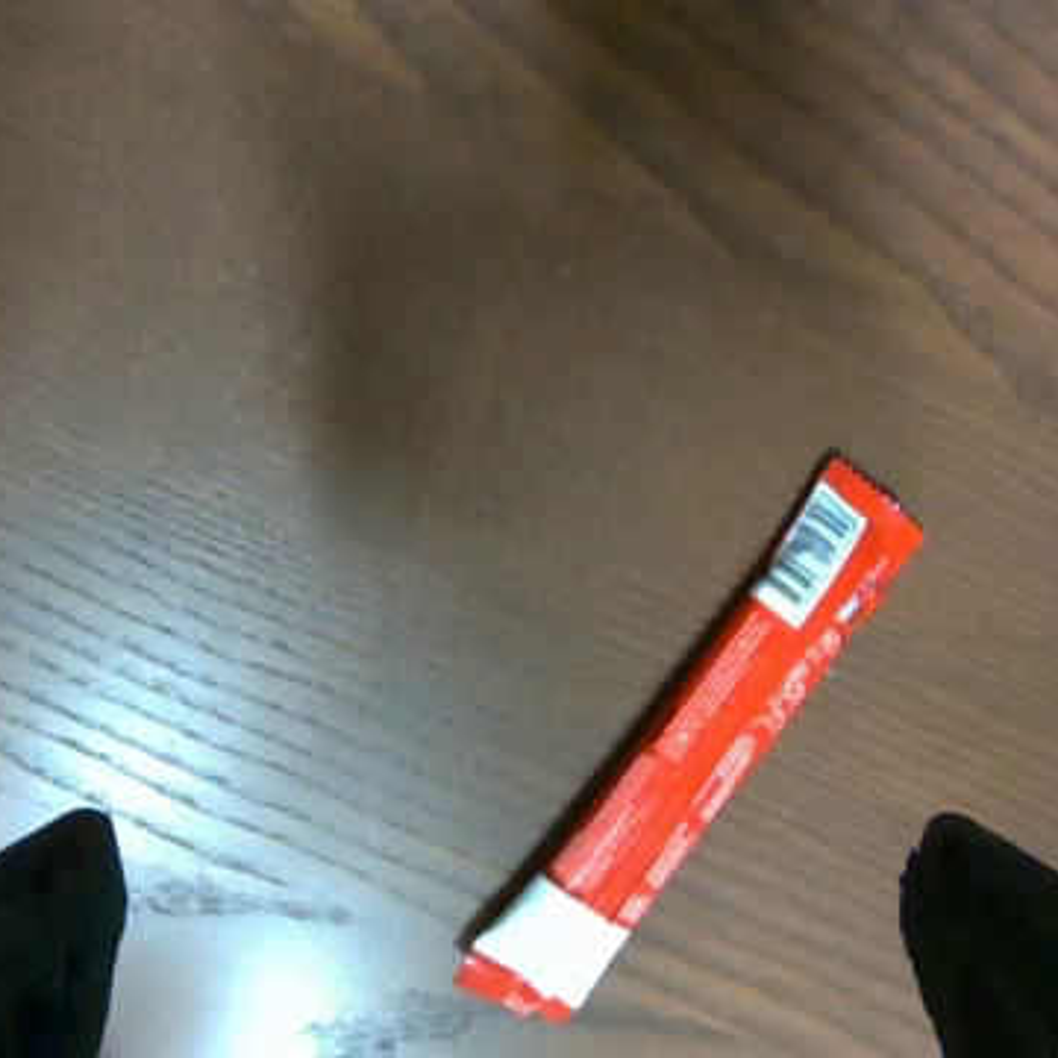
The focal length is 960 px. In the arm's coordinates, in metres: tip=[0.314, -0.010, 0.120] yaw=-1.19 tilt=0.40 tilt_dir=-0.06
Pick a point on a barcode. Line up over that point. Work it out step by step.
Barcode: pixel (830, 527)
Where the gripper would land: (402, 623)
Gap right in the picture ≈ 0.102 m
Gap up in the picture ≈ 0.023 m
Picture right, in the arm's axes = (cos(yaw), sin(yaw)) = (cos(-1.19), sin(-1.19)) = (0.372, -0.928)
Picture up, in the arm's axes = (-sin(yaw), cos(yaw)) = (0.928, 0.372)
Move = gap right * picture right + gap up * picture up = 0.102 * (0.372, -0.928) + 0.023 * (0.928, 0.372) = (0.059, -0.086) m
New position = tip + move = (0.314, -0.010) + (0.059, -0.086) = (0.373, -0.096) m
Length of the move = sqrt(0.059^2 + (-0.086)^2) = 0.104 m
Already lined up (within 0.02 m)? 0.104 >= 0.02, so no
